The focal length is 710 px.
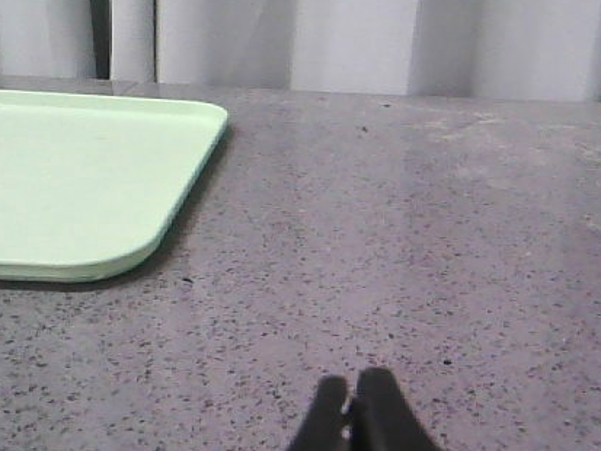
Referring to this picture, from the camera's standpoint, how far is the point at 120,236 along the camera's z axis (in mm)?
363

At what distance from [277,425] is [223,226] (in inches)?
6.34

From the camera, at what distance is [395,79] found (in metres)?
0.66

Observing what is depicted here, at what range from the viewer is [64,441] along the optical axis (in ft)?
0.76

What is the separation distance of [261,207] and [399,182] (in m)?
0.09

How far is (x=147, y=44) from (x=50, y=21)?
0.277ft

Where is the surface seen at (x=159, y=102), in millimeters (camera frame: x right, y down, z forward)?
(-106, -92, 550)

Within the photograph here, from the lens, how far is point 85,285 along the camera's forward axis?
322 mm

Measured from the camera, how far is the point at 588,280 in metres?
0.33

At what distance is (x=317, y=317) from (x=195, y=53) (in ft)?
1.40

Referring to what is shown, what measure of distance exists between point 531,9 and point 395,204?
0.32 meters

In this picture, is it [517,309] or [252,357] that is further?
[517,309]

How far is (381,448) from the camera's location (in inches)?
3.42

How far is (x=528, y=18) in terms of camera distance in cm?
62.9

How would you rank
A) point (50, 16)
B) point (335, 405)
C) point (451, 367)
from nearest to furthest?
1. point (335, 405)
2. point (451, 367)
3. point (50, 16)

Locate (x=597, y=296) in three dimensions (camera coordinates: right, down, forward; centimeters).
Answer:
(13.5, 3.2, 31.9)

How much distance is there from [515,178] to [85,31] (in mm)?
426

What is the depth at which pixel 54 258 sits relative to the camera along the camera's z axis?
13.43 inches

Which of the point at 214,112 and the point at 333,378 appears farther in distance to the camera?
the point at 214,112

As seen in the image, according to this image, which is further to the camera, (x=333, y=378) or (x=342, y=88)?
(x=342, y=88)

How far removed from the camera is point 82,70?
68.5 centimetres

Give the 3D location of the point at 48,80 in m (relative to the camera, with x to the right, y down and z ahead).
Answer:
(-0.223, -0.129, 0.659)

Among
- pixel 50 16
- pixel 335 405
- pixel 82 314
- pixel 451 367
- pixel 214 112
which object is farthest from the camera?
pixel 50 16
